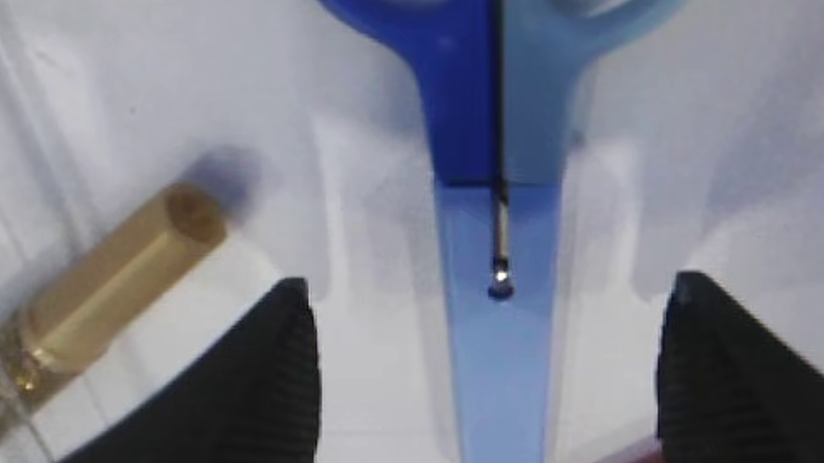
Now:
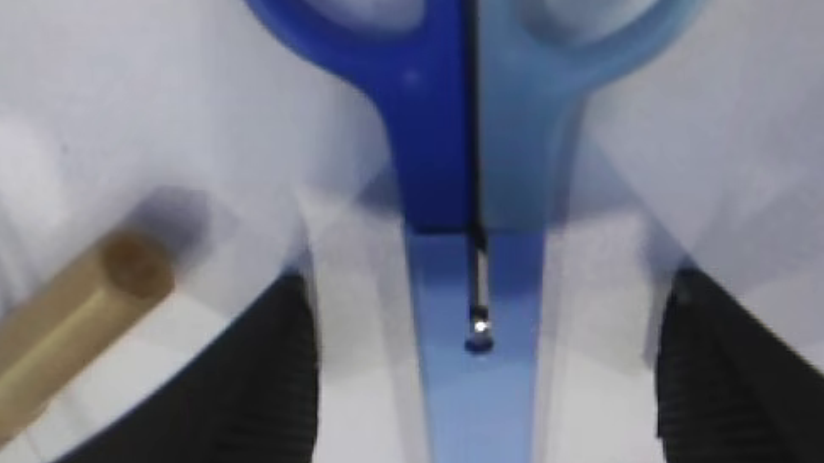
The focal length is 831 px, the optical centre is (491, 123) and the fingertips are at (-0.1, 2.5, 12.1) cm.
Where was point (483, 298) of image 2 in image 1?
[504, 249]
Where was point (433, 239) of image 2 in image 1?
[459, 192]
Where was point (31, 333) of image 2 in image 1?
[99, 274]
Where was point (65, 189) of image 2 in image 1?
[130, 146]
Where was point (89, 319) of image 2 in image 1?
[152, 261]
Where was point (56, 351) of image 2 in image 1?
[120, 293]
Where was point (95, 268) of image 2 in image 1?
[158, 216]
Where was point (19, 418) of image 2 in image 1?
[84, 355]
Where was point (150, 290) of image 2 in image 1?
[206, 237]
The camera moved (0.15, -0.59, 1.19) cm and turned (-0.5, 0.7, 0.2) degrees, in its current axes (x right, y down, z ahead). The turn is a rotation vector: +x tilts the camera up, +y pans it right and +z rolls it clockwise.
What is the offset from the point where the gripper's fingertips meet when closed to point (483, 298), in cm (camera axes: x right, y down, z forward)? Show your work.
In image 1: (504, 249)
Lens distortion: small
Without the rotation = (504, 249) rotated by (0.5, -0.7, -0.2) degrees = (494, 242)
Shift in y = 242 - 298 = -56 px
Pixels from centre = 242 - 123 = 119 px
Depth = (focal length * move down - pixels from centre * move ahead) / shift = (831 * (-0.59) - 119 * 1.19) / (-56) = (-490.29 - 141.61) / (-56) = -631.9 / (-56) = 11.3 cm
Right of the camera = (x - centre x) * depth / focal length = (483 - 491) * 11.3 / 831 = -0.1 cm
Down from the camera = (y - centre y) * depth / focal length = (298 - 123) * 11.3 / 831 = 2.4 cm
From the fingertips = (right, down, depth) - fingertips = (-0.1, 2.4, 11.3) - (-0.1, 2.5, 12.1) = (0.0, -0.1, -0.8) cm
Between the fingers? yes
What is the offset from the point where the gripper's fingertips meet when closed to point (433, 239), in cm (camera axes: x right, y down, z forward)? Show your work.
In image 1: (459, 192)
Lens distortion: small
Without the rotation = (459, 192) rotated by (0.5, -0.7, -0.2) degrees = (449, 185)
Shift in y = 185 - 239 = -54 px
Pixels from centre = 185 - 123 = 62 px
Depth = (focal length * move down - pixels from centre * move ahead) / shift = (831 * (-0.59) - 62 * 1.19) / (-54) = (-490.29 - 73.78) / (-54) = -564.07 / (-54) = 10.4 cm
Right of the camera = (x - centre x) * depth / focal length = (433 - 491) * 10.4 / 831 = -0.7 cm
Down from the camera = (y - centre y) * depth / focal length = (239 - 123) * 10.4 / 831 = 1.5 cm
From the fingertips = (right, down, depth) - fingertips = (-0.7, 1.5, 10.4) - (-0.1, 2.5, 12.1) = (-0.6, -1.0, -1.7) cm
Between the fingers? maybe
